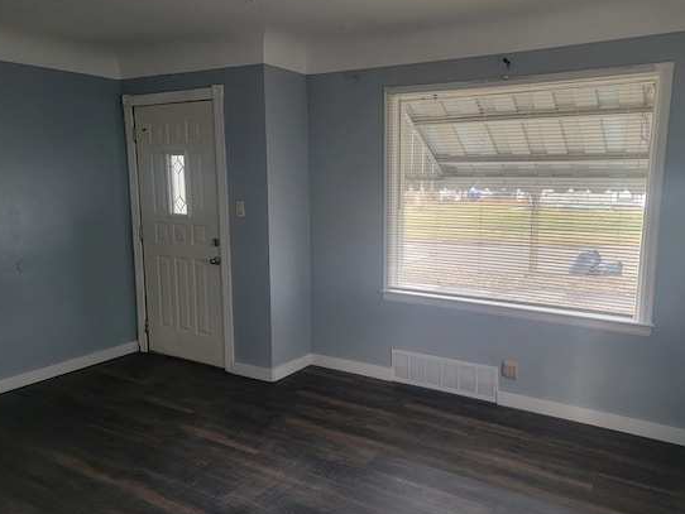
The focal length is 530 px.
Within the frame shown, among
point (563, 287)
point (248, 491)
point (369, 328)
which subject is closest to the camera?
point (248, 491)

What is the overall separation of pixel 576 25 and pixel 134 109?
3376 millimetres

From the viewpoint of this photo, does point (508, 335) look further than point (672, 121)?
Yes

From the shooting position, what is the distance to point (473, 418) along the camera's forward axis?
3.34 metres

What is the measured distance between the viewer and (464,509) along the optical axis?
2428mm

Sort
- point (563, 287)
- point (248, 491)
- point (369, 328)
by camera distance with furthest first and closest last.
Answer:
point (369, 328) → point (563, 287) → point (248, 491)

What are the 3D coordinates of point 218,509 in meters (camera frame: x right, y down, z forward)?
(-0.58, 1.19, 2.48)

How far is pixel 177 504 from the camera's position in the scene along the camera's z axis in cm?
252

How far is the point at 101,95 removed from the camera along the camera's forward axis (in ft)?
14.3

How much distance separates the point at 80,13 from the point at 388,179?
219 cm

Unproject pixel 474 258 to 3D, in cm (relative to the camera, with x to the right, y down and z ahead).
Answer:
(91, 1, 359)

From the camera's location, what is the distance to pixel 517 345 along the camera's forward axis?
11.3 feet

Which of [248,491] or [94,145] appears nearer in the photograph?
[248,491]

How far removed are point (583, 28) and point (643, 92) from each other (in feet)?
1.67

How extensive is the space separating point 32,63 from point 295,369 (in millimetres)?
2953

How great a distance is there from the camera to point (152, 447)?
3072mm

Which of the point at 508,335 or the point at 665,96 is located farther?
the point at 508,335

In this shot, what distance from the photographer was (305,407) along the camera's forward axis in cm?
357

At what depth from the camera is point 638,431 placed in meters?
3.05

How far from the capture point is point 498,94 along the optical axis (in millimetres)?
3349

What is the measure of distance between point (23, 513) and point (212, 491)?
0.84 m

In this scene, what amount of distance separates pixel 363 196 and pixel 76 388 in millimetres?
2550

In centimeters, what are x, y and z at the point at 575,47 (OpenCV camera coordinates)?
(137, -123, 304)
